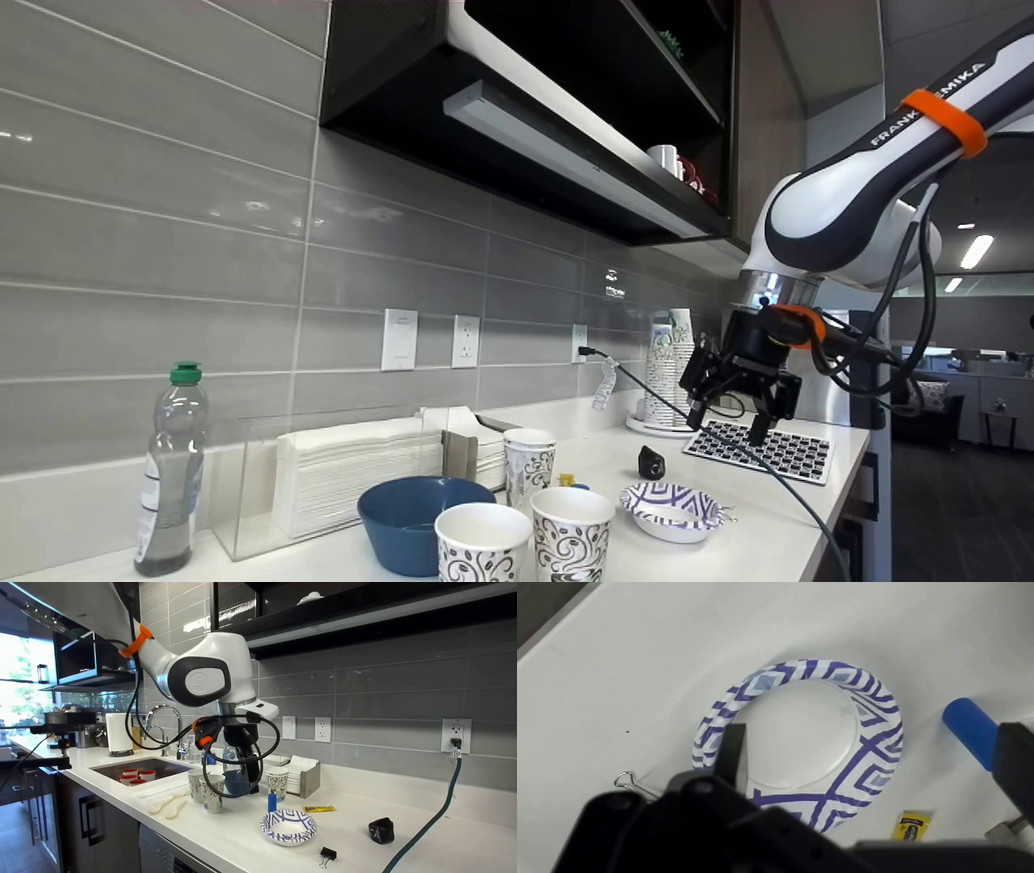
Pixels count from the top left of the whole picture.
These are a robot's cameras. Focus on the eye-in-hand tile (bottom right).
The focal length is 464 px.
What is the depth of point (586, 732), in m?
0.324
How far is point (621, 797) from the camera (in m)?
0.108
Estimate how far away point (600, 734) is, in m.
0.327
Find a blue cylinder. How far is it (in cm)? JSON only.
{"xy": [968, 727], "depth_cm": 35.9}
